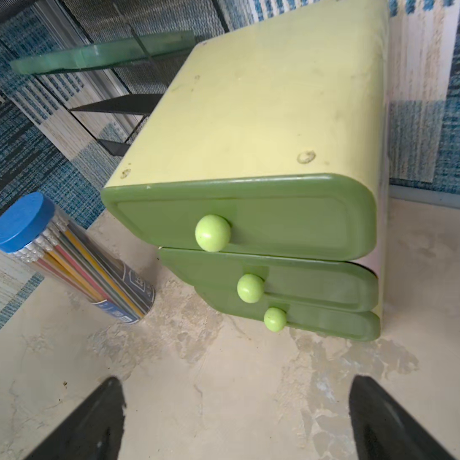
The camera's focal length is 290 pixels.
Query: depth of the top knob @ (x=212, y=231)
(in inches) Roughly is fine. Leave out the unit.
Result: 7
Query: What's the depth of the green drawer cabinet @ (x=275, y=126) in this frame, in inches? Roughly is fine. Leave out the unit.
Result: 7
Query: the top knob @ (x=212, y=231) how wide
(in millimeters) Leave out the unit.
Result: 23
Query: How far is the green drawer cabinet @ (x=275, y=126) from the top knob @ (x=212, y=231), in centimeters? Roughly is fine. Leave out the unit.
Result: 7
